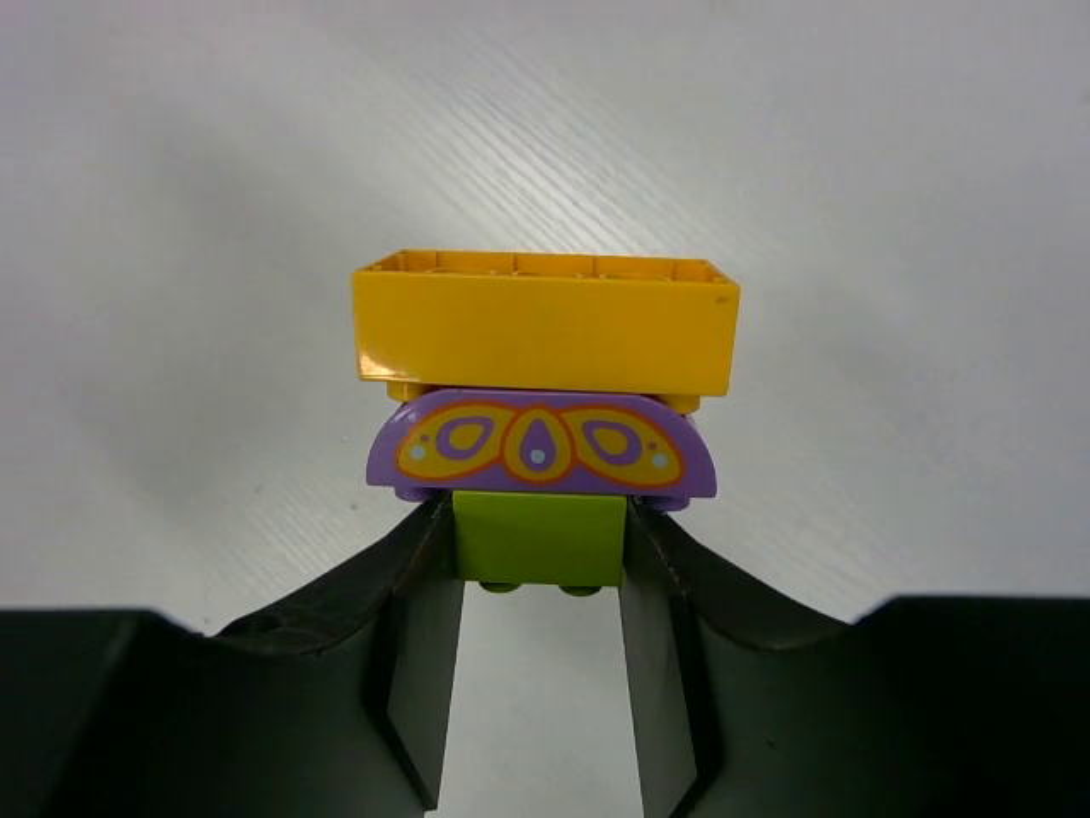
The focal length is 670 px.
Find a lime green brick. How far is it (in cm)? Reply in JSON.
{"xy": [516, 537], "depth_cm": 12.4}
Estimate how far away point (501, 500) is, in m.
0.121
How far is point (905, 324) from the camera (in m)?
0.236
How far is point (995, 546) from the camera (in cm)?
22.5
